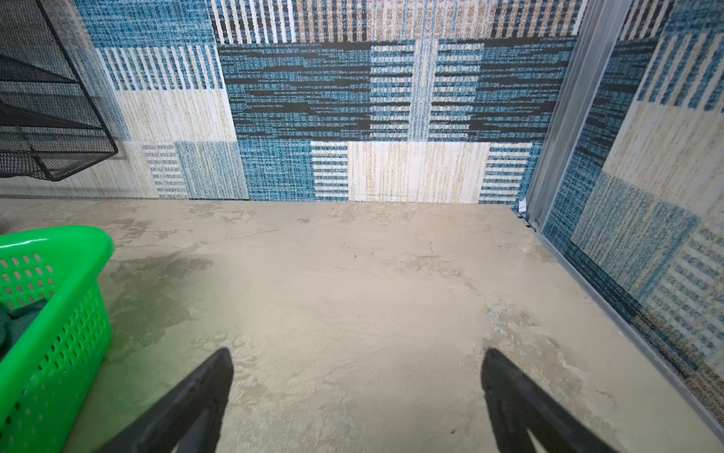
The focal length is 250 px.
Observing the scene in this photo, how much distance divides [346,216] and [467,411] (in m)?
0.31

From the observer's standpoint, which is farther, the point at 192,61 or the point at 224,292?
the point at 192,61

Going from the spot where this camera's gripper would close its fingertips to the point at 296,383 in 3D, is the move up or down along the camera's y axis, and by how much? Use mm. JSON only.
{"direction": "down", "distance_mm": 77}

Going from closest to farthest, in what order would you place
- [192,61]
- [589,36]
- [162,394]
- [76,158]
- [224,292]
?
[162,394], [224,292], [589,36], [192,61], [76,158]

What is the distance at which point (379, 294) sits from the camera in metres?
0.30

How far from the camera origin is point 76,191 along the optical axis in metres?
0.55

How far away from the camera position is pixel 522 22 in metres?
0.37

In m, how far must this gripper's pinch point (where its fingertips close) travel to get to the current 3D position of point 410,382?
0.15

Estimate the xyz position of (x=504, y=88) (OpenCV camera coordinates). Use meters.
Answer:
(0.237, -0.205, 0.410)

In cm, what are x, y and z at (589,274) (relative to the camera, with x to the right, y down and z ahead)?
(35.0, 7.1, 38.4)

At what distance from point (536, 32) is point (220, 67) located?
49.9 centimetres

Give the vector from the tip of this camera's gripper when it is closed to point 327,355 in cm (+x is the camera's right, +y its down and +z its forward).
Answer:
(-2.8, 6.5, 14.4)

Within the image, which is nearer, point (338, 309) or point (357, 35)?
point (338, 309)

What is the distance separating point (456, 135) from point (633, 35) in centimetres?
22.7

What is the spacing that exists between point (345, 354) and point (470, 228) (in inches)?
11.33

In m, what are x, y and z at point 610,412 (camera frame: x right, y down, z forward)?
(0.200, 0.139, 0.200)

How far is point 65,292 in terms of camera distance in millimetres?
174

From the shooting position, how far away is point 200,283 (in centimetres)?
31.7

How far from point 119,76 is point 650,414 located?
79.4 cm

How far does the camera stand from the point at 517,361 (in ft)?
0.77

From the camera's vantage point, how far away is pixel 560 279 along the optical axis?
1.067 feet

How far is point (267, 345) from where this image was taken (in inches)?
9.74

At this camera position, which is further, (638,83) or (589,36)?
(589,36)

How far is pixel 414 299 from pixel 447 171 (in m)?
0.27

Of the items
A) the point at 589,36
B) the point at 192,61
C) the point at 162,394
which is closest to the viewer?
the point at 162,394

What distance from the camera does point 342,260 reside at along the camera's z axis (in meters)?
0.35

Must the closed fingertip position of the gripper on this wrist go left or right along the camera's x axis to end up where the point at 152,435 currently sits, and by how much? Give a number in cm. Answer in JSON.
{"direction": "left", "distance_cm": 4.7}
